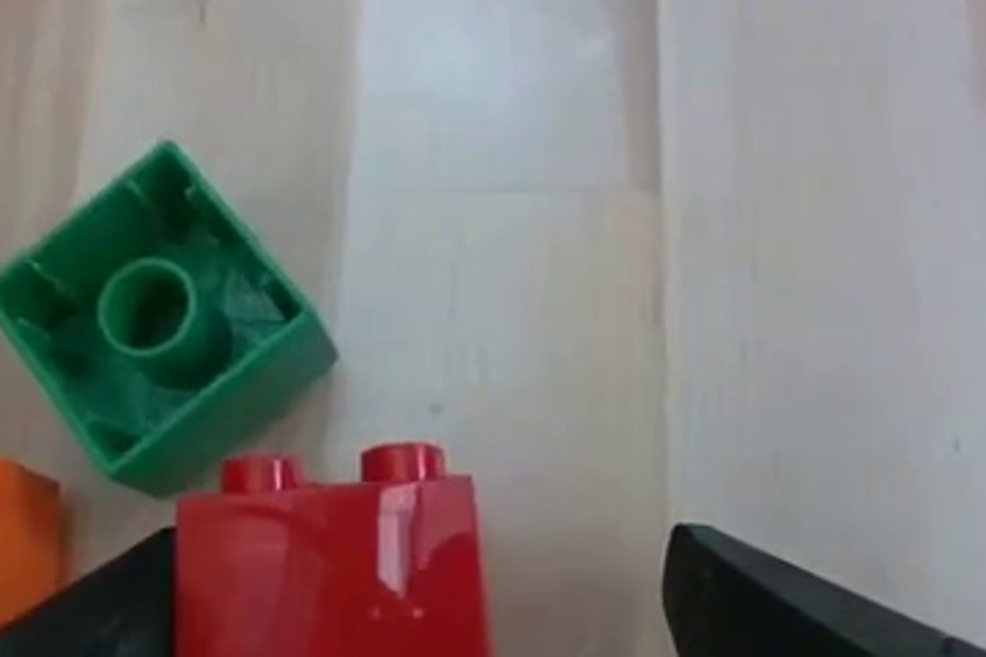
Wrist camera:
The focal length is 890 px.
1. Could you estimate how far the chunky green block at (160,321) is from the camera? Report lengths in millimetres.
119
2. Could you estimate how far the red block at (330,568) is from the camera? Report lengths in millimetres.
92
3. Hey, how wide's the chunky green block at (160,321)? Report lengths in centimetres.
3.2
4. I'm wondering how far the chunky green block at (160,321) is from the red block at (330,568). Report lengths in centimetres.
4.6
